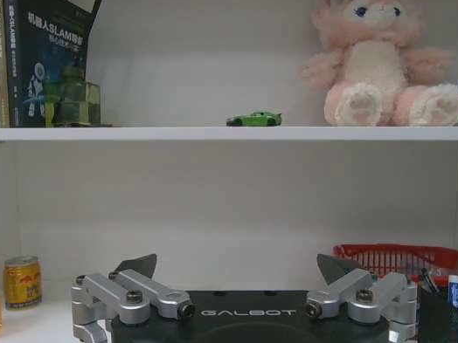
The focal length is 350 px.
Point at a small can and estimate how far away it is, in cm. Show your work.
Position in the image: (21, 273)
Edge pixels: (21, 257), (24, 308)
Size in pixels = √((24 − 21)² + (308 − 257)²) = 51 px
Physical size ≈ 9.9 cm
Depth = focal length × physical size ÷ size in pixels = 350 × 9.9 ÷ 51 = 67.9 cm
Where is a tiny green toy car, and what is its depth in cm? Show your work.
Position in the image: (260, 118)
Edge pixels: (228, 119), (281, 119)
Size in pixels = 281 − 228 = 53 px
Physical size ≈ 7.9 cm
Depth = focal length × physical size ÷ size in pixels = 350 × 7.9 ÷ 53 = 52.2 cm
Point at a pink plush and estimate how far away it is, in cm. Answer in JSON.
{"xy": [369, 24], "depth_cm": 55.8}
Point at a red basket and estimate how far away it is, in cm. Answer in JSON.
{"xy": [380, 259], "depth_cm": 70.6}
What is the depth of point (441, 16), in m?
0.656
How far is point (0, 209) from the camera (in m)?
0.743
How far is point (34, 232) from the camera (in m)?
0.801
